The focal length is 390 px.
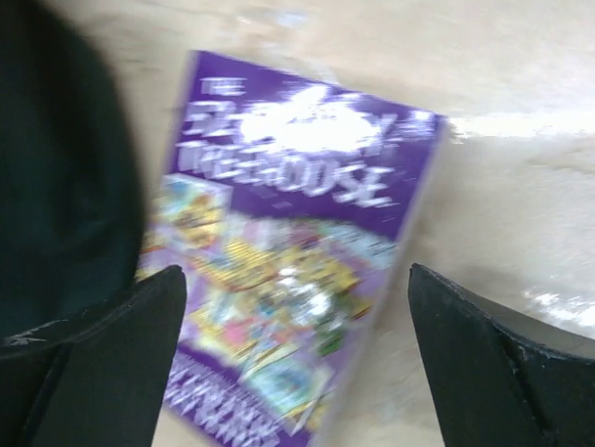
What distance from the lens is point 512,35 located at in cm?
15.8

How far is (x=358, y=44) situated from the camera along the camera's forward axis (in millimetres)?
185

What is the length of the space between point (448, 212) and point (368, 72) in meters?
0.076

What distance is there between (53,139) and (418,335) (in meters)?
0.214

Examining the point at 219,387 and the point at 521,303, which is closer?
the point at 521,303

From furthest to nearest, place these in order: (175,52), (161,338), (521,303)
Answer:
(175,52), (521,303), (161,338)

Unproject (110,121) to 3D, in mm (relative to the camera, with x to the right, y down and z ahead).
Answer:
(-111, -60, 228)

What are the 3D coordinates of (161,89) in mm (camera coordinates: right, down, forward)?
(-84, -82, 237)

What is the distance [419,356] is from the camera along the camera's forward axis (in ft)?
0.614

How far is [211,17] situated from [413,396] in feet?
0.760

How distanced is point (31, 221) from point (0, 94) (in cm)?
7.0

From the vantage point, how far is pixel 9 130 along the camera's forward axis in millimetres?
210

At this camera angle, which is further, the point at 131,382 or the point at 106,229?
the point at 106,229

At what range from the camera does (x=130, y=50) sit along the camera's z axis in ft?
0.800

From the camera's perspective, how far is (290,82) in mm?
177

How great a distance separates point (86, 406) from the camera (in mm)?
80

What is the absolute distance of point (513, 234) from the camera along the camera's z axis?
16.5 cm

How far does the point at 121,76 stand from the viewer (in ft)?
0.818

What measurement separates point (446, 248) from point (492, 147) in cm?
4.9

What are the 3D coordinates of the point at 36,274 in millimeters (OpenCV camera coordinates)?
(-155, 30, 227)

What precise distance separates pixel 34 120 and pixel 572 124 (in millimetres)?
262

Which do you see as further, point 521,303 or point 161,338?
point 521,303

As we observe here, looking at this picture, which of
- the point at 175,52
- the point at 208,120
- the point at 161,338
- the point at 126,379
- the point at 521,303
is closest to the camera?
the point at 126,379
